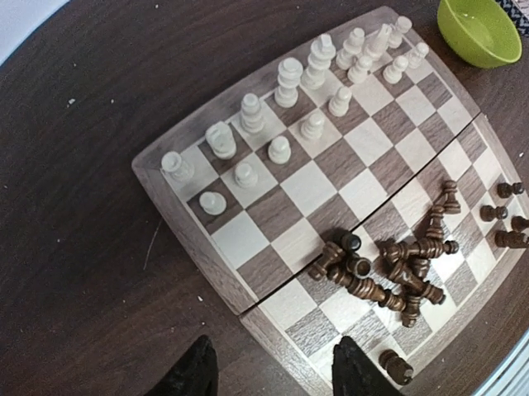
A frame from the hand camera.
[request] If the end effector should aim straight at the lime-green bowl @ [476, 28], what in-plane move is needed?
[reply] right by 24.7 cm; up by 19.1 cm
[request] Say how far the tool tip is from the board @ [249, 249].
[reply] 10.4 cm
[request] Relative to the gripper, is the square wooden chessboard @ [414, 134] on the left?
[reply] no
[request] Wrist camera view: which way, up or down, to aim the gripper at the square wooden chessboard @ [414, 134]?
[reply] up
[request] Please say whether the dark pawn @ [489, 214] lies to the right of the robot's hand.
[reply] yes
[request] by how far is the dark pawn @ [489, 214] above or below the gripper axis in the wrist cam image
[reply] up by 0.1 cm
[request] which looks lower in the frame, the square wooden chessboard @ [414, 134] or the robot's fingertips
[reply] the robot's fingertips
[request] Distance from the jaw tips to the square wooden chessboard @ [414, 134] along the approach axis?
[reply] 14.9 cm
